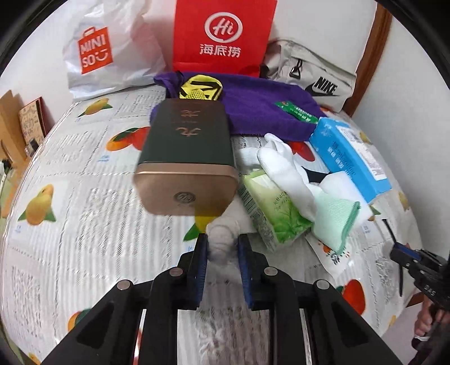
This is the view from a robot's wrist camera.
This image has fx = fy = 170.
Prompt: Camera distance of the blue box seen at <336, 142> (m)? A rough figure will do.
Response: 0.22

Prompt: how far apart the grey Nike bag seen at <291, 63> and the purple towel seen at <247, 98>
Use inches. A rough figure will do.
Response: 8

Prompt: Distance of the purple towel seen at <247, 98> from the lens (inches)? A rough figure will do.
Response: 13

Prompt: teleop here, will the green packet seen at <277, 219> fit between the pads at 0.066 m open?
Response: yes

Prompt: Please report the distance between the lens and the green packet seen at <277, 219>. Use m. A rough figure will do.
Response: 0.14

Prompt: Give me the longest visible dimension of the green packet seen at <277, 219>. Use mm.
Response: 73

